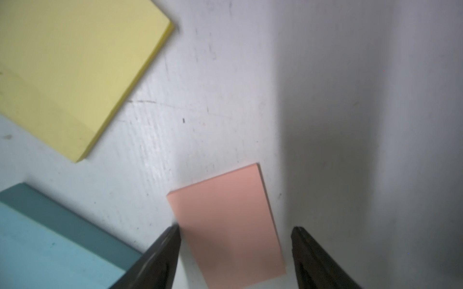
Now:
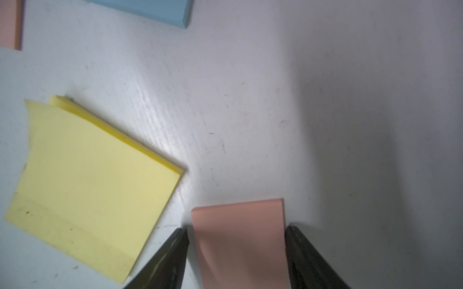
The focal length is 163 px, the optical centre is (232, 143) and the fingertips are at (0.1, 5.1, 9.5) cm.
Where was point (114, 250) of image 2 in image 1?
[67, 117]
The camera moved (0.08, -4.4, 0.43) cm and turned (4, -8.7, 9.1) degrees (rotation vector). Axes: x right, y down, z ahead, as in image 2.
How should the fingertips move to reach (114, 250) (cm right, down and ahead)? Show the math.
In image 1: (67, 117)
Lens distortion: small, but non-square pixels can throw off triangulation
Estimated depth ≈ 8.1 cm
Right of the camera ≈ -6.0 cm
Down from the camera ≈ 5.0 cm
Offset = (right, down, depth) - fingertips = (-6.0, 5.0, 8.1) - (0.1, 5.1, 9.5) = (-6.1, -0.1, -1.4) cm
Would closing now pinch that exact spot? no
